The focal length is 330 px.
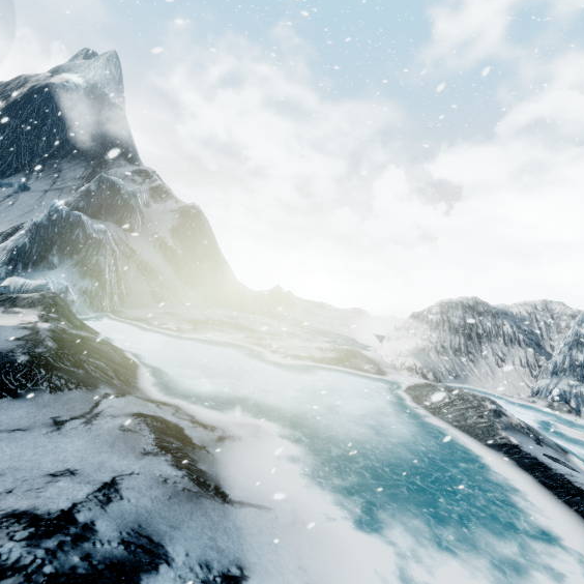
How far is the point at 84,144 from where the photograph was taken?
3866 centimetres

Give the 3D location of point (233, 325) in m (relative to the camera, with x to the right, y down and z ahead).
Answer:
(-3.76, 2.13, 21.14)

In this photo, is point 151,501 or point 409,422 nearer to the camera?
point 151,501

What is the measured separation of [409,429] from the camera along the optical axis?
10.1 m

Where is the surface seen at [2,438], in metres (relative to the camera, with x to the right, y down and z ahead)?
(-4.24, 2.14, 4.80)

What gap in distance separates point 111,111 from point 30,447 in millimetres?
50433

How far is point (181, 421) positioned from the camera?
660cm

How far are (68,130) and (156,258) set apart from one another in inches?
984

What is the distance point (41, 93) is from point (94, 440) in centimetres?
4911

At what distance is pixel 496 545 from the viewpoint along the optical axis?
545 centimetres

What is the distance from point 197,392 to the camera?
954cm

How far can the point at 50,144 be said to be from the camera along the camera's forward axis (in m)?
35.8

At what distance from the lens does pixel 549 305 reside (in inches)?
949

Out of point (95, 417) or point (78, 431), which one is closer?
point (78, 431)

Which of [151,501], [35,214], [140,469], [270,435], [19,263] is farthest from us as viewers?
[35,214]

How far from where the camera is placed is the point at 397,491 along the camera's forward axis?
256 inches

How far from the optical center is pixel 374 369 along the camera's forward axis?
16.6 metres

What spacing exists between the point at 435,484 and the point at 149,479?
570cm

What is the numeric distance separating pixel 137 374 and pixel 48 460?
4.98 m

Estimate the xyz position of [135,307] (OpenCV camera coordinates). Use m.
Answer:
(-10.63, 1.00, 22.13)

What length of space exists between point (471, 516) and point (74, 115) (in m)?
52.3

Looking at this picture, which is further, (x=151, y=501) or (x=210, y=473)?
(x=210, y=473)

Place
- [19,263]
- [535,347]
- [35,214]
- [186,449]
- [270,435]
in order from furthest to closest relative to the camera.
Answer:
1. [35,214]
2. [535,347]
3. [19,263]
4. [270,435]
5. [186,449]
